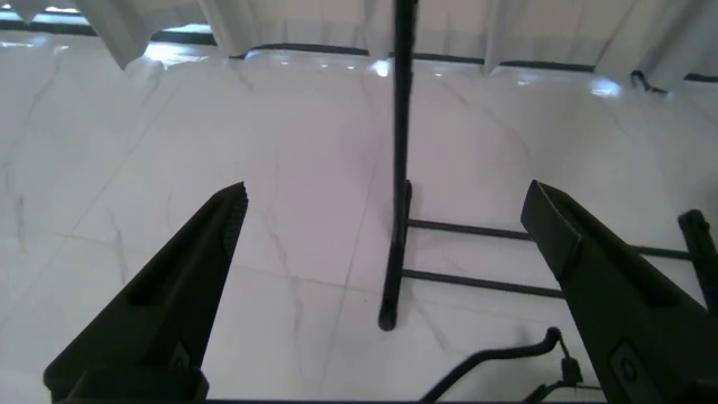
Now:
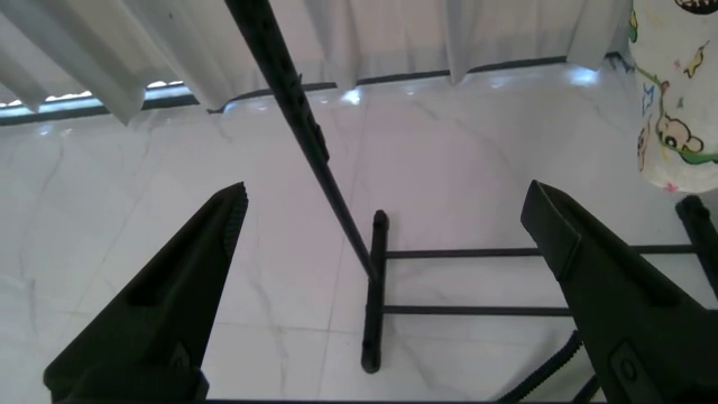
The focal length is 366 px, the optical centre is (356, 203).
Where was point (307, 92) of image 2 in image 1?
[335, 55]
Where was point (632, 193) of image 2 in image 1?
[640, 200]
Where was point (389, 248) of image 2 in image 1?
[412, 216]
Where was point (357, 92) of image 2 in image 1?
[386, 64]
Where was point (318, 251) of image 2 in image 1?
[339, 211]
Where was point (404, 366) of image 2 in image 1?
[419, 328]
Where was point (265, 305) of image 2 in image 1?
[281, 255]
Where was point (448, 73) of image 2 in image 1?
[481, 62]
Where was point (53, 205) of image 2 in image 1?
[46, 123]
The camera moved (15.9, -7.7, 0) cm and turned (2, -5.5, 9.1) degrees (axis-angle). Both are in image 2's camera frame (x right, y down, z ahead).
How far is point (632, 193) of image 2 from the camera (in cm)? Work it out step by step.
Same point in image 1: (640, 200)
Lens distortion: small
Without the rotation = (640, 200) rotated by (-2, 5.5, -9.1) degrees = (697, 161)
Shift in x = 697 - 632 = 65 px
Pixels from centre = 697 - 356 = 341 px
Depth = (focal length · move right - pixels from centre · move ahead) / shift = (366 · 15.9 - 341 · 0) / 65 = (5819.4 - 0) / 65 = 5819.4 / 65 = 89.5 cm
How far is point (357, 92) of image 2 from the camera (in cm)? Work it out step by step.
Same point in image 1: (386, 64)
Lens distortion: small
Without the rotation = (386, 64) rotated by (-2, 5.5, -9.1) degrees = (400, 71)
Shift in x = 400 - 357 = 43 px
Pixels from centre = 400 - 356 = 44 px
Depth = (focal length · move right - pixels from centre · move ahead) / shift = (366 · 15.9 - 44 · 0) / 43 = (5819.4 - 0) / 43 = 5819.4 / 43 = 135.3 cm
